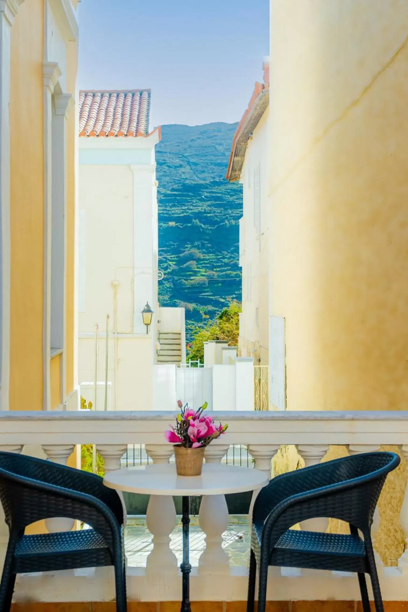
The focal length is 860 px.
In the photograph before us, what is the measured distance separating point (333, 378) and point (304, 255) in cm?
205

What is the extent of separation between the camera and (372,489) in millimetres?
3388

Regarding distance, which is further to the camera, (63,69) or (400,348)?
(63,69)

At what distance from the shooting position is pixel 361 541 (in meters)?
3.57

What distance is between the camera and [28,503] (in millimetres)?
3317

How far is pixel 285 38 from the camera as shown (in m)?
11.7

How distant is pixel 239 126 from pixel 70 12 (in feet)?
41.0

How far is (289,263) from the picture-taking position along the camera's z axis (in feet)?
37.6

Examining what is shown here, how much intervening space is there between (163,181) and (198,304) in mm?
14355

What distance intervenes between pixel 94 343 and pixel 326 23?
1057 cm

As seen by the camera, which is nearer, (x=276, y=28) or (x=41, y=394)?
(x=41, y=394)

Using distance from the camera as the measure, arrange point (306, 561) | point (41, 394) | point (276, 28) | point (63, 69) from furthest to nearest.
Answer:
point (276, 28)
point (63, 69)
point (41, 394)
point (306, 561)

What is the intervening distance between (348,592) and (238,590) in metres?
0.49

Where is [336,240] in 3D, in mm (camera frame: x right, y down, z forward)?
(1320, -653, 8552)

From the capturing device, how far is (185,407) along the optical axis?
362 centimetres

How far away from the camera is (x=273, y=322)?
43.0 ft

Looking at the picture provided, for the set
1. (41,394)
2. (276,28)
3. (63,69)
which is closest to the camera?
(41,394)

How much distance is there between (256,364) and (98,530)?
54.2 feet

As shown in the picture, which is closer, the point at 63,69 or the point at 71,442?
the point at 71,442

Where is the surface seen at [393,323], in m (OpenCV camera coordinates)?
(1.46, 0.13, 6.67)

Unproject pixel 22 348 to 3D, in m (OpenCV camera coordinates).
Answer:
(-1.31, 0.30, 6.23)

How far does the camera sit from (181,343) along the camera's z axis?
25.5 m

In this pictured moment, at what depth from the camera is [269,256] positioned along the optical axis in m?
13.5
